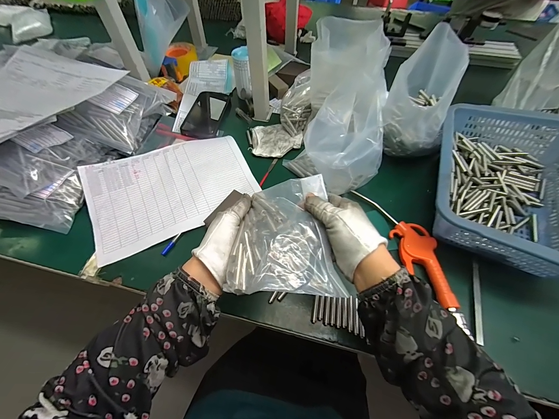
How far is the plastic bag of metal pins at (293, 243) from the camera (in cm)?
27.9
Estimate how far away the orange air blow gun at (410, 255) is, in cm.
38.4
